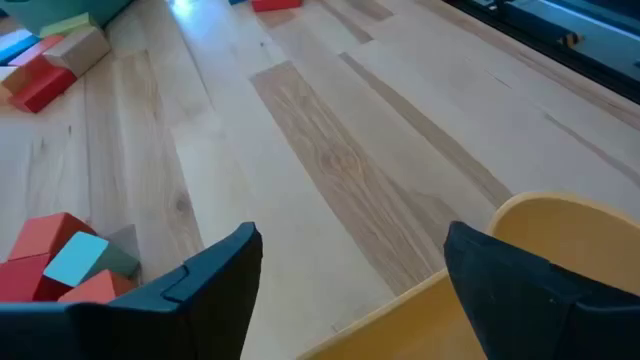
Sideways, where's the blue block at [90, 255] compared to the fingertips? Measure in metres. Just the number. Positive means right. -0.150
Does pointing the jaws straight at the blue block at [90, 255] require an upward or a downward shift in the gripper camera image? down
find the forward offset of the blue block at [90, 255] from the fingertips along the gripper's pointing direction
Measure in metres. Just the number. 0.069
